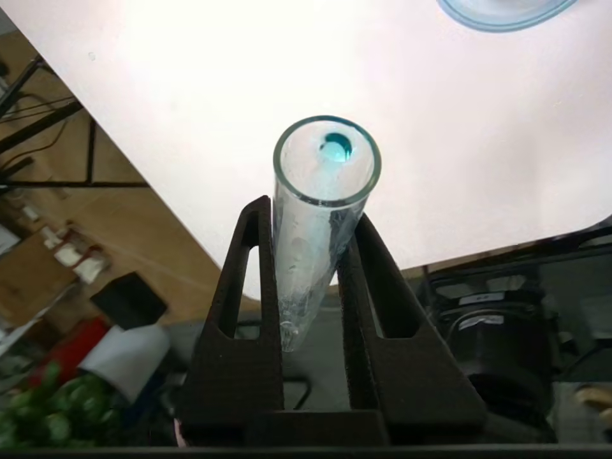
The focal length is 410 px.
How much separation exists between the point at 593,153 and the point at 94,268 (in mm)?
2397

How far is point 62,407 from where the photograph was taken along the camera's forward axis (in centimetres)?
183.3

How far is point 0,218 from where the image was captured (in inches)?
90.73

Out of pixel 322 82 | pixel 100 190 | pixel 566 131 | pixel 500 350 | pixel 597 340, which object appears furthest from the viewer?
pixel 100 190

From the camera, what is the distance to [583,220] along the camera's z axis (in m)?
0.336

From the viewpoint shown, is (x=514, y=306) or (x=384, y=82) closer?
(x=384, y=82)

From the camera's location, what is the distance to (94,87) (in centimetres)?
43.7

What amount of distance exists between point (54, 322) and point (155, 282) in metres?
1.593

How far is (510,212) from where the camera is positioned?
354 mm

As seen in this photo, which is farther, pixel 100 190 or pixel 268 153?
pixel 100 190

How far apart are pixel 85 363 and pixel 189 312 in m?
0.607

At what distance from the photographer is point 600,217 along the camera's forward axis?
1.086 ft

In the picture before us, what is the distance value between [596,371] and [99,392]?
6.972 ft

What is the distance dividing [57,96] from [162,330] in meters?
1.462

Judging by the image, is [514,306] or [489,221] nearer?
[489,221]

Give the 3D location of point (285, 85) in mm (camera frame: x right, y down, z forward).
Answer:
(-18, -126, 356)

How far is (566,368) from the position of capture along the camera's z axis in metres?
0.429

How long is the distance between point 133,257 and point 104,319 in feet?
2.438

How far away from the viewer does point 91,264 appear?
221.4 centimetres

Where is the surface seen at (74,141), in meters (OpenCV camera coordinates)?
(-1.041, -0.394, 1.749)

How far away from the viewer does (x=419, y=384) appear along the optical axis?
0.073 meters

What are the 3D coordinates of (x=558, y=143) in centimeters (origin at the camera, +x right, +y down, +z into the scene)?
(17.9, -6.1, 30.9)

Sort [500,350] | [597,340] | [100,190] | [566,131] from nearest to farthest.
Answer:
1. [566,131]
2. [500,350]
3. [597,340]
4. [100,190]
